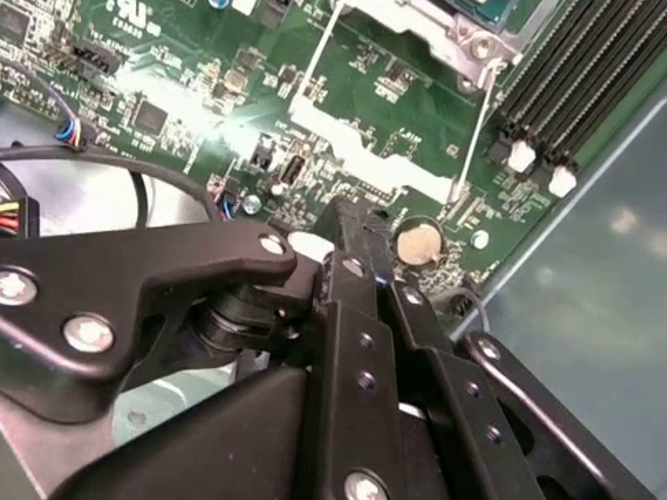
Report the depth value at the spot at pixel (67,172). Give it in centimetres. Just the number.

23.9

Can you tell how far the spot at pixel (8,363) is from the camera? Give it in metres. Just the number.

0.063

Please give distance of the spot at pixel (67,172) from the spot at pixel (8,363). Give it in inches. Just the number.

7.9

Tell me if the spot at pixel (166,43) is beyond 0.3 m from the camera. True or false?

False

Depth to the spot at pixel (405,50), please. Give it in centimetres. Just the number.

20.4

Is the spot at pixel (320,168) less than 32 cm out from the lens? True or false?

True

